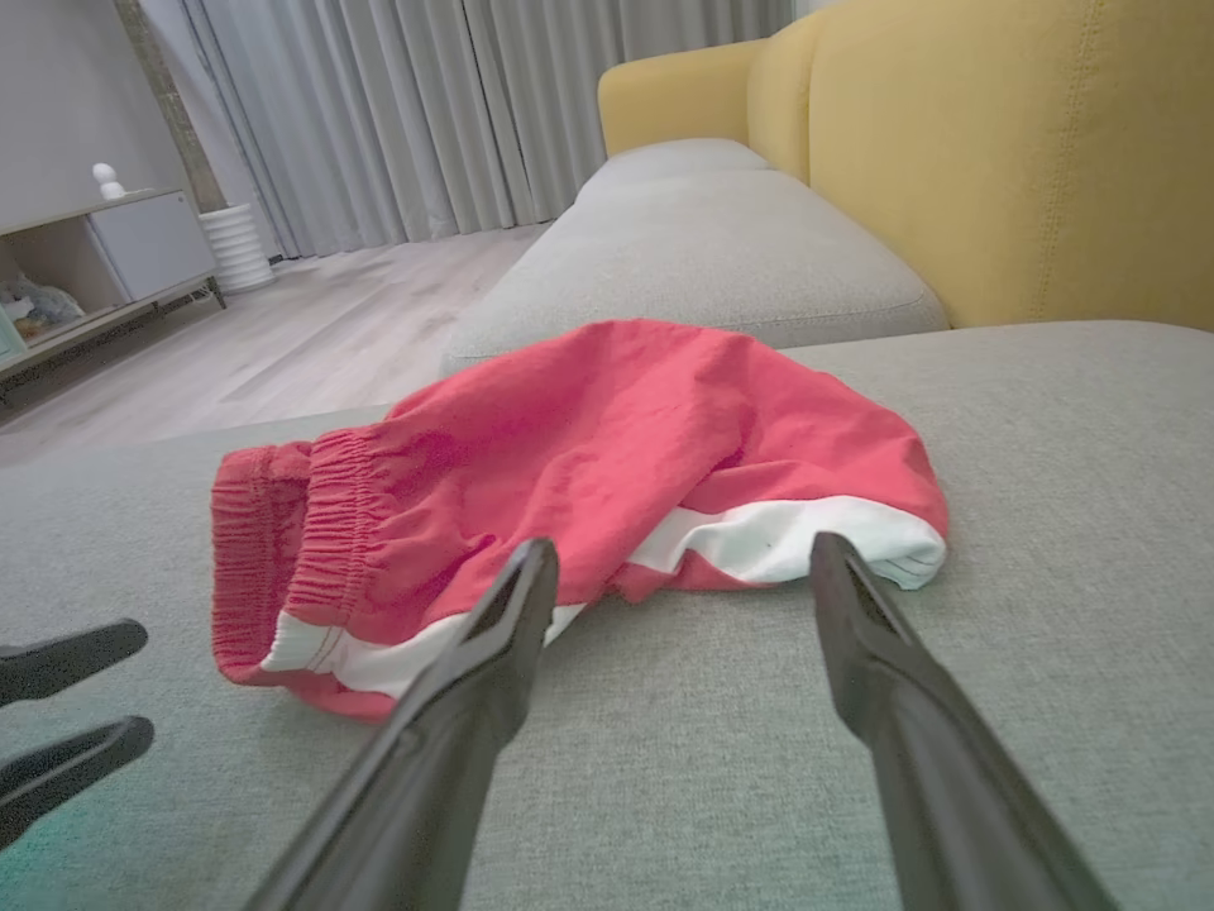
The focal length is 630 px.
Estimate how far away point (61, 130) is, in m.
2.284
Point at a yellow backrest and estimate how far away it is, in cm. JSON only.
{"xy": [1109, 160], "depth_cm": 48.8}
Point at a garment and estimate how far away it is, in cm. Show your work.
Location: (643, 440)
Edge pixels: (215, 587), (902, 420)
Apparent size = √((902 - 215)² + (587 - 420)²) = 707 px
Actual size ≈ 26.0 cm
Depth = focal length · actual size / apparent size = 630 · 26.0 / 707 = 23.2 cm
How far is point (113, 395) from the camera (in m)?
1.874
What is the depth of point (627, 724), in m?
0.192
